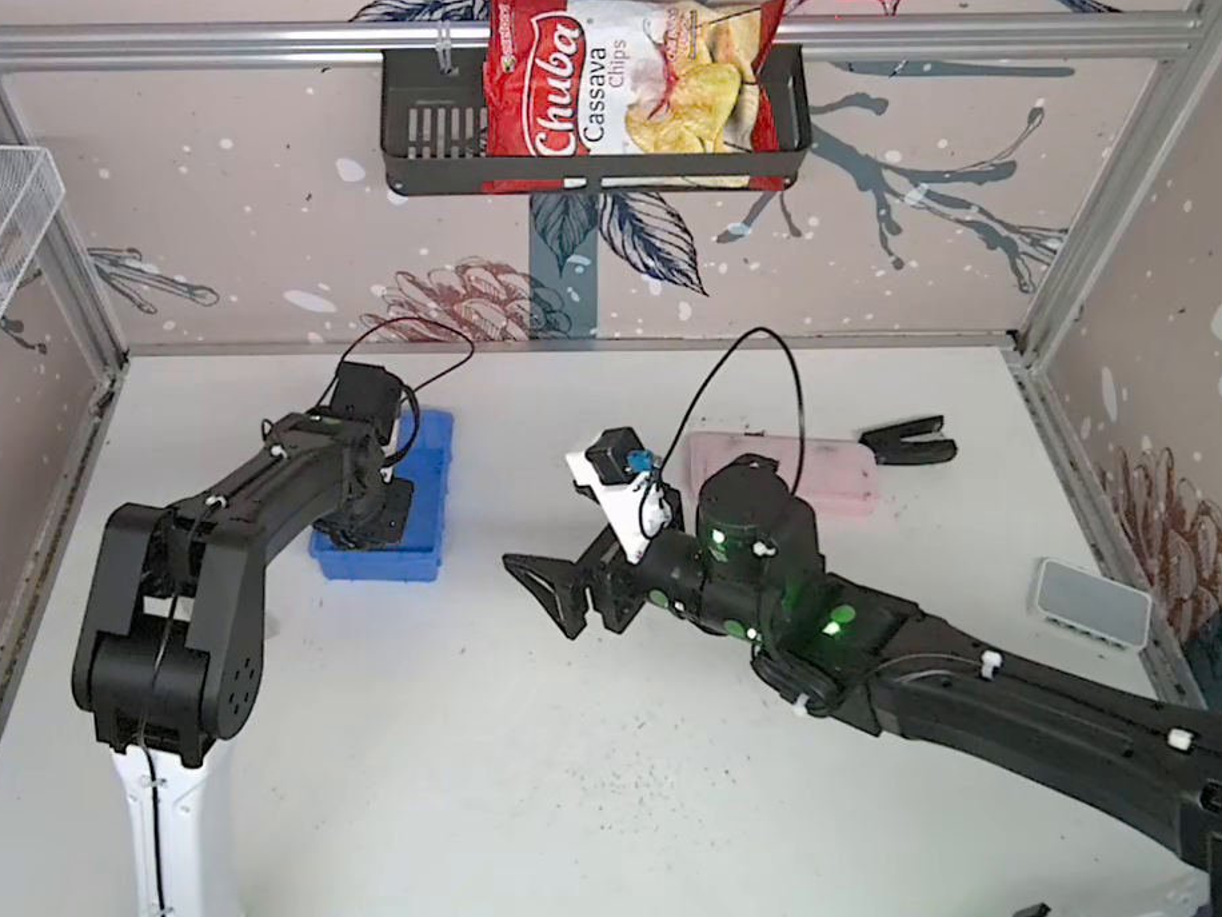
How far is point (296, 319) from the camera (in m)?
1.239
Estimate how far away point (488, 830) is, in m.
0.860
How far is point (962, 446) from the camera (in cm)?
111.5
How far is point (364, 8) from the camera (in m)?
0.958
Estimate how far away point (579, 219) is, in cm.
114.9
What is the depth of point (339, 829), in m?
0.861
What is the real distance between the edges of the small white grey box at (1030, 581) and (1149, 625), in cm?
11.7
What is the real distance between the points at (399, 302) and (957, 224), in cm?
68.1
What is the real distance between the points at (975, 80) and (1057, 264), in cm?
30.7
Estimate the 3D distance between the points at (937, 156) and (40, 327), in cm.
104.0
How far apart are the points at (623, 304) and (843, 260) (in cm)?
27.5
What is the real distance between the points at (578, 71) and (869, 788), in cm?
70.4
